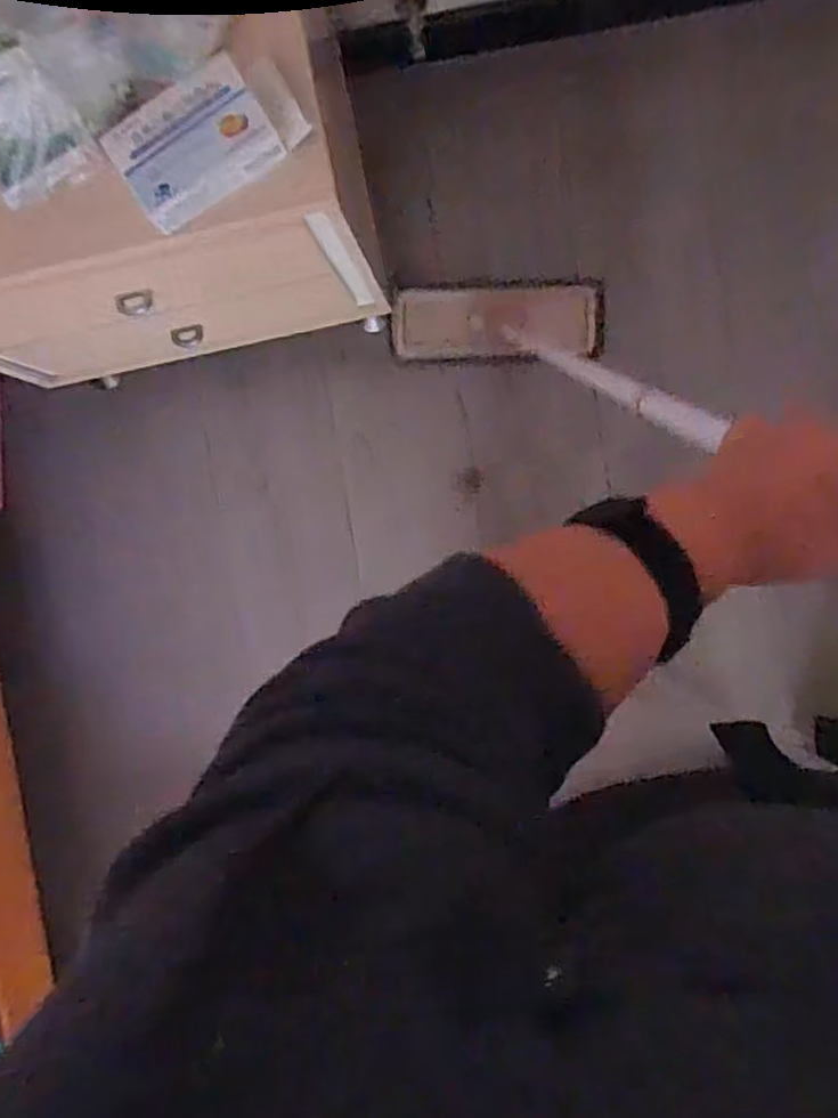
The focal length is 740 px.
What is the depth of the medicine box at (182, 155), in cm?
65.5
